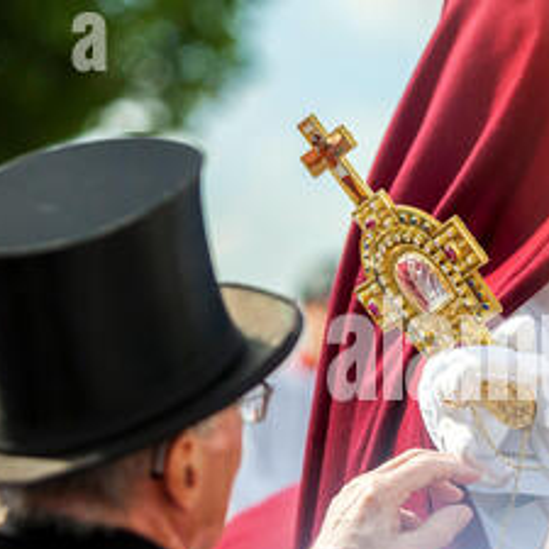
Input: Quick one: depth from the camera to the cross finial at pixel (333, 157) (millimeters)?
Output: 1694 mm
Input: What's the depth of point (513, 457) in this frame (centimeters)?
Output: 165.6 cm
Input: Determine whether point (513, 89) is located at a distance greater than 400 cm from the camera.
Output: no
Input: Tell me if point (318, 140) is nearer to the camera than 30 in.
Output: no
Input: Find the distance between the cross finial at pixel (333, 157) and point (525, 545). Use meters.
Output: 0.369 m
